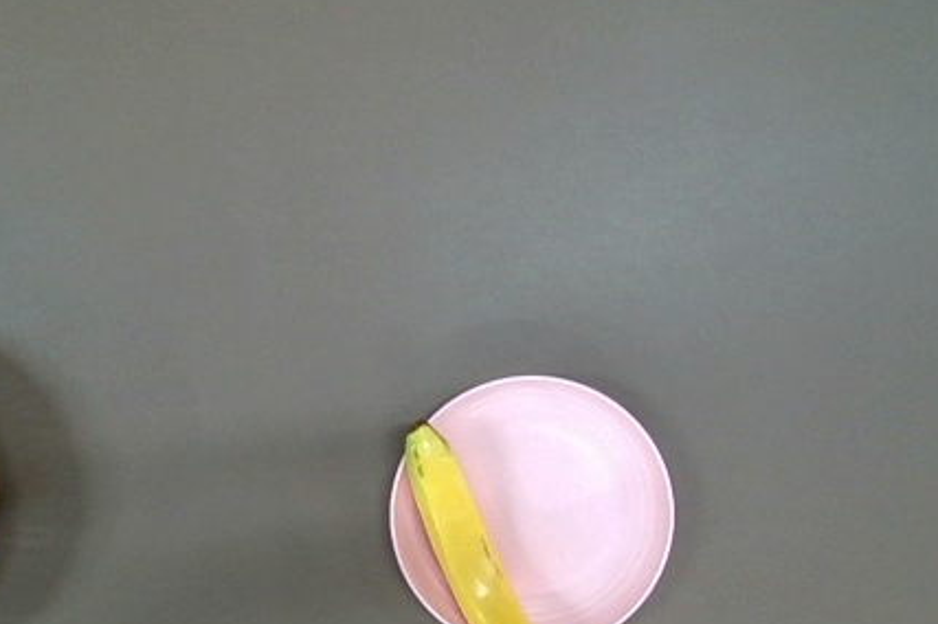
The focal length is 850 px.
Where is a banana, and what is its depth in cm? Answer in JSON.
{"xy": [482, 565], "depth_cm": 57.2}
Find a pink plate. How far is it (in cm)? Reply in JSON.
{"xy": [587, 497], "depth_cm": 60.4}
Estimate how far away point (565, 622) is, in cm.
60.6
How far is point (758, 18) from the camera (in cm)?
57.8
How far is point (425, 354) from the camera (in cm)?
60.7
